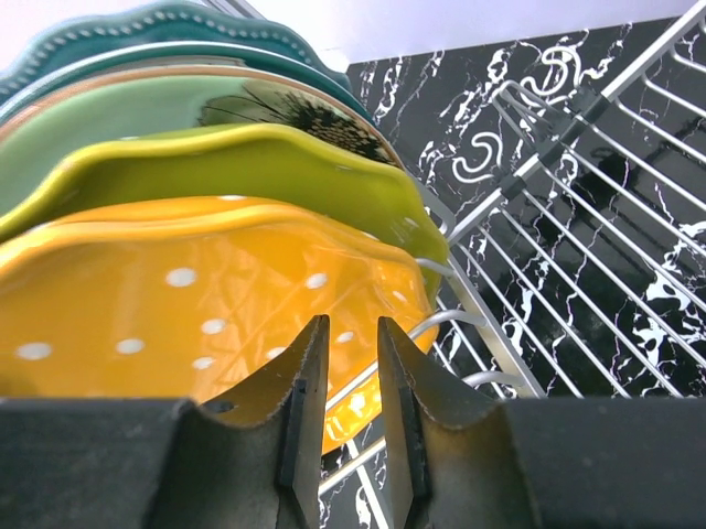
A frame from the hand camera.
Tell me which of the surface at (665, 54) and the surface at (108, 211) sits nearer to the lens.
The surface at (108, 211)
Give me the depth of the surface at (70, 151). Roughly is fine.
5 in
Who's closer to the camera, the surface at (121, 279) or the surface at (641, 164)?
The surface at (121, 279)
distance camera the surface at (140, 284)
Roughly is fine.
5 in
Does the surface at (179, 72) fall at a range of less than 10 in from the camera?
Yes
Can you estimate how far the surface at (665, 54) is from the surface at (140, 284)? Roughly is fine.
18 in
